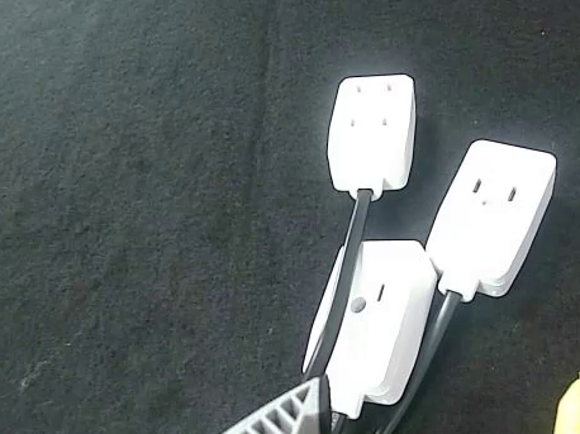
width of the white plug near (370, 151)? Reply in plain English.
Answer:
The width of the white plug near (370, 151) is 3.0 centimeters.
